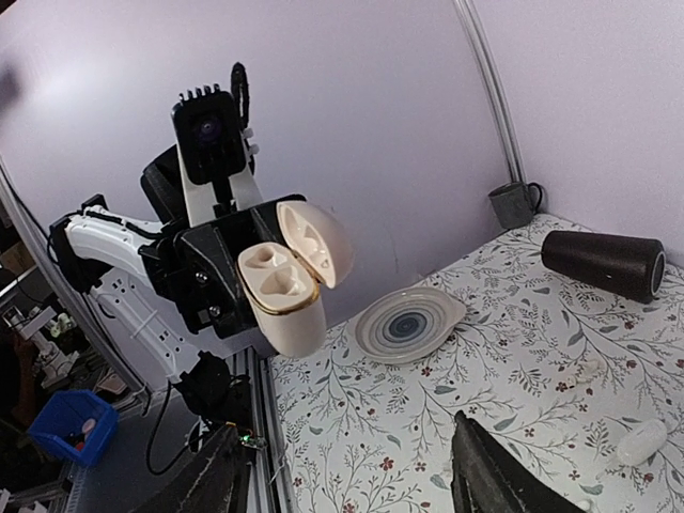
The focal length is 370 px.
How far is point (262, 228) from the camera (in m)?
0.193
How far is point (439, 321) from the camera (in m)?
0.601
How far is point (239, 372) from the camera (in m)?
0.716
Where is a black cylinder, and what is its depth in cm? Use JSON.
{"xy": [625, 266], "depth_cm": 41.9}
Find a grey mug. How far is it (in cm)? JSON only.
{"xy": [514, 205], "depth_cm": 75.2}
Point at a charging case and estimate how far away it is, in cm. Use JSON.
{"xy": [281, 277], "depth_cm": 13.0}
